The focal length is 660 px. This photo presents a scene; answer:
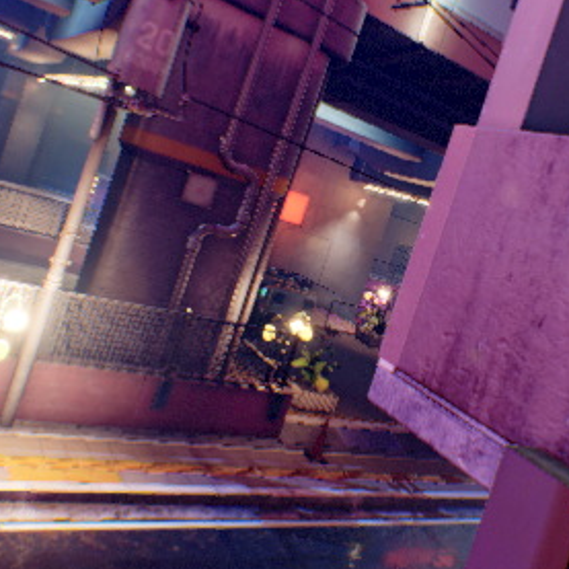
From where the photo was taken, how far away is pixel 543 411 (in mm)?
2028

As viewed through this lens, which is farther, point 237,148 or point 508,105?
point 237,148

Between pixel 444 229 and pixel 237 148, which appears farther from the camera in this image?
pixel 237 148

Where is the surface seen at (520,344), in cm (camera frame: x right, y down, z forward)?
(81, 20, 216)

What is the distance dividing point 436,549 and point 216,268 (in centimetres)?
681

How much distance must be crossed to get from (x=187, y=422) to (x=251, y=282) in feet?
11.2

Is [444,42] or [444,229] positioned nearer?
[444,229]

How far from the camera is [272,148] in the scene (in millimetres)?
13707

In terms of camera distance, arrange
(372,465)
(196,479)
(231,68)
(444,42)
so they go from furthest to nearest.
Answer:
(444,42)
(372,465)
(231,68)
(196,479)

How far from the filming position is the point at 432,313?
102 inches

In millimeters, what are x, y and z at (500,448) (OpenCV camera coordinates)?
(730, 544, 2166)

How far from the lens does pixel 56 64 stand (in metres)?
31.7

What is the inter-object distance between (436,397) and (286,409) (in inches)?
454

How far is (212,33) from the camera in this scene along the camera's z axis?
12.6m

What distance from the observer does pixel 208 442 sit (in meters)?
12.9

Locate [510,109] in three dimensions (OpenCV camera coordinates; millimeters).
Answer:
(895, -692, 2434)

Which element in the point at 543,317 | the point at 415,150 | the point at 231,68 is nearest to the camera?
the point at 543,317

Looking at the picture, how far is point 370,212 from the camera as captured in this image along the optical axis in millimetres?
35570

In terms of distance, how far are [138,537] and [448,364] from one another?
27.3 ft

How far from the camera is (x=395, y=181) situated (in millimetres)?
30690

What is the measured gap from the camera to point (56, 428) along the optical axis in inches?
463

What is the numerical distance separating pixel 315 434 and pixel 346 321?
14.8 meters

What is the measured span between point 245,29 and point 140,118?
265 centimetres
